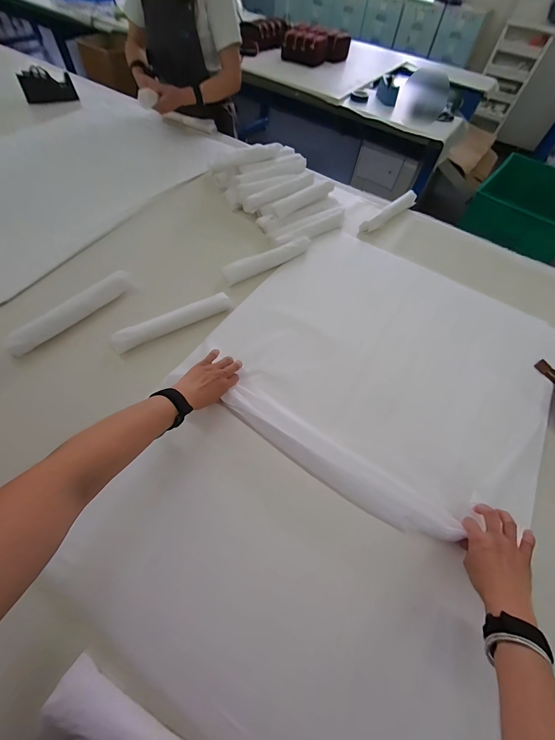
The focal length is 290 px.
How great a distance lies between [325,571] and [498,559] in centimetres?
25.1

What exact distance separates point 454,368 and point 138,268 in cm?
104.4

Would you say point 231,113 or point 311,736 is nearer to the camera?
point 311,736

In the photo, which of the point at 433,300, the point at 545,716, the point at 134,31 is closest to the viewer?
the point at 545,716

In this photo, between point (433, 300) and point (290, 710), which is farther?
point (433, 300)

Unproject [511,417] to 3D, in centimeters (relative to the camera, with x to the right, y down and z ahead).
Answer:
(48.7, 9.8, 59.8)

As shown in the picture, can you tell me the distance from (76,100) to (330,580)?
287.5 cm

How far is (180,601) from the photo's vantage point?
430 millimetres

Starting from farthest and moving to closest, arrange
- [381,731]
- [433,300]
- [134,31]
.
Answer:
[134,31]
[433,300]
[381,731]

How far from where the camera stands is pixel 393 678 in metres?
0.397

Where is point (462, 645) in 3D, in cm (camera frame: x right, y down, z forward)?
(25.9, 38.6, 40.3)

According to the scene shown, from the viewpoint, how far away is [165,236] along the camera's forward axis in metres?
1.066

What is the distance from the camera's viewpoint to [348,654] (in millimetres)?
422

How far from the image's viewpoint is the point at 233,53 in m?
1.164

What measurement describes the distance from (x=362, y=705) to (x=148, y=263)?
1214 mm

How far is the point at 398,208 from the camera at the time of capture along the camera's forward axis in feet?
3.312

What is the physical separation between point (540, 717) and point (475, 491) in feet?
0.996

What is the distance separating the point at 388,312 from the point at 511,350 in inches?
12.32

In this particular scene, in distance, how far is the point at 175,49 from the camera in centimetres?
120.0

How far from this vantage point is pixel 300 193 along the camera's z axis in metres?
0.967

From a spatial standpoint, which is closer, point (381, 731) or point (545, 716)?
point (545, 716)

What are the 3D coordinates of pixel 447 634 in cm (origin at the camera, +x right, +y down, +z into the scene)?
(24.1, 37.5, 40.7)

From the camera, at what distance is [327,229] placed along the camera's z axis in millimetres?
957
